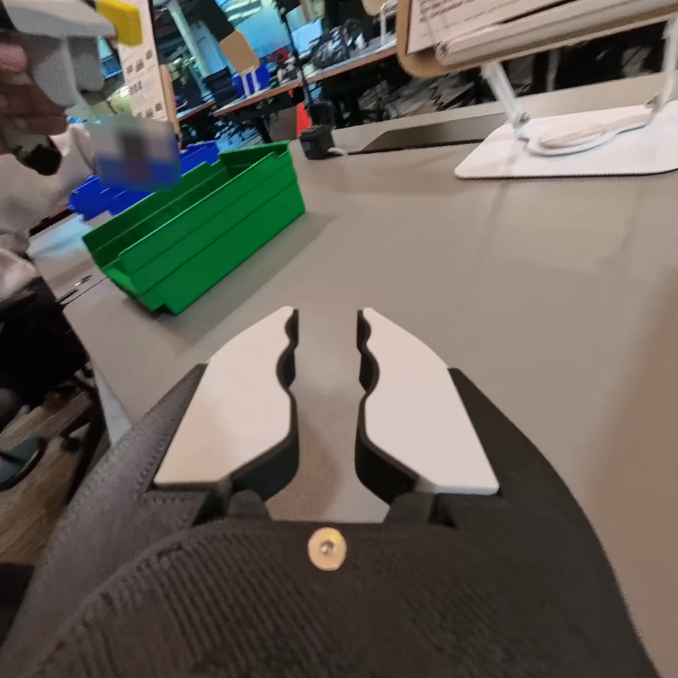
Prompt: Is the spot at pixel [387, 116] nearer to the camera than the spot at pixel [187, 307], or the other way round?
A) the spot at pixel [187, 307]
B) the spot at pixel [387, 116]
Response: A

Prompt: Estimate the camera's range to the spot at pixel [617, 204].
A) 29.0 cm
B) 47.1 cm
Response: A

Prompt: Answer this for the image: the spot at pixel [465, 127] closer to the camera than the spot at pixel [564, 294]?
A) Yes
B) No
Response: B

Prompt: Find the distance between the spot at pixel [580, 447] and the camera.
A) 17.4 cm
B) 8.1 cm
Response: A

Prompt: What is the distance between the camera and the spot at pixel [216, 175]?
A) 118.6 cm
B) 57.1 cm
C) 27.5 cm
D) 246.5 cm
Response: B

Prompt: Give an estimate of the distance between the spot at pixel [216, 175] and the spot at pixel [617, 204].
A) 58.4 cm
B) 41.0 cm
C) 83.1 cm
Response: A

